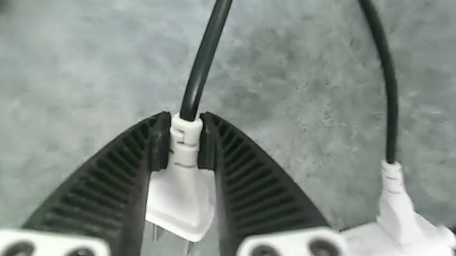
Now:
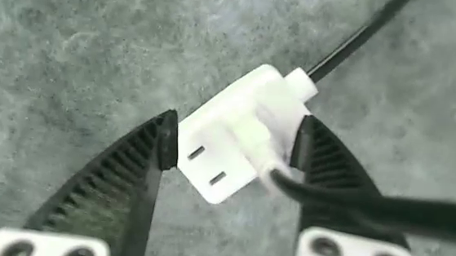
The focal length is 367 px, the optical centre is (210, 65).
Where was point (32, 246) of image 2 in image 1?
on the gripper
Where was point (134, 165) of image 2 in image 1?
on the gripper
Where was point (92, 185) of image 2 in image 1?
on the gripper
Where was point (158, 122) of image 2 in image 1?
on the gripper
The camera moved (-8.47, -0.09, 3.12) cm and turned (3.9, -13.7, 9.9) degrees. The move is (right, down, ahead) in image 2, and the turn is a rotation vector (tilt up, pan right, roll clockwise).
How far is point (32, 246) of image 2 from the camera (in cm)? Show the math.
In image 1: it moves with the camera, so can't triangulate
Depth ≈ 7.1 cm
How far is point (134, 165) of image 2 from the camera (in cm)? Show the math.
In image 1: it moves with the camera, so can't triangulate
Depth ≈ 10.0 cm
